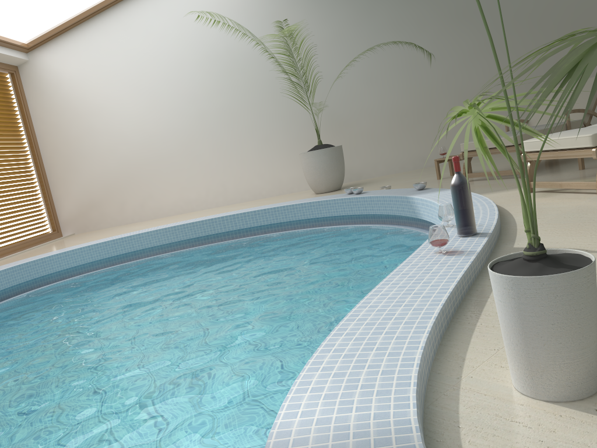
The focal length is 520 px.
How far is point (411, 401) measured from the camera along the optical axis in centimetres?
124

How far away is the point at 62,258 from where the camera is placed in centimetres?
604

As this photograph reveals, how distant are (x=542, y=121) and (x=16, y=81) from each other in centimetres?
818

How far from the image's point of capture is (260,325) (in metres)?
3.07

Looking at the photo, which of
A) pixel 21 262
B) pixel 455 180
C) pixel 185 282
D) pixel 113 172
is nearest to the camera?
pixel 455 180

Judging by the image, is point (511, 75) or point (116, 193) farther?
point (116, 193)

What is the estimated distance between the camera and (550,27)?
8.09 metres

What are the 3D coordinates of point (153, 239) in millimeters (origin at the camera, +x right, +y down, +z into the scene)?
(-1825, 194, 6487)

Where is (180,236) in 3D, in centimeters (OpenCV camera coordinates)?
(-149, 16, 654)

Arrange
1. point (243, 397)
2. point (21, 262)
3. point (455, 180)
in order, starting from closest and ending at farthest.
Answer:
1. point (243, 397)
2. point (455, 180)
3. point (21, 262)

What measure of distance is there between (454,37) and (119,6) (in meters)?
5.49

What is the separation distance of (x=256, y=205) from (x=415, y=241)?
3897 mm

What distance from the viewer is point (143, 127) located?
29.0 ft

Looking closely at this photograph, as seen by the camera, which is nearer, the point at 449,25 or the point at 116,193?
the point at 449,25

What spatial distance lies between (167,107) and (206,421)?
748 centimetres

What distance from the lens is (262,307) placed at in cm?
342

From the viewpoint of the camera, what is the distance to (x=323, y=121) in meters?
8.59

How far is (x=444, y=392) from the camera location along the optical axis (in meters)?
1.40

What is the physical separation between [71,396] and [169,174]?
668cm

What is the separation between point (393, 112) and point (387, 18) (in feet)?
4.83

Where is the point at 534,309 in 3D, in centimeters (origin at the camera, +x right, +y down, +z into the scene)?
(56, 20, 122)

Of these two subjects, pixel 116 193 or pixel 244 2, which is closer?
pixel 244 2

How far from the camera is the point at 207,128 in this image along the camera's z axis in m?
8.75
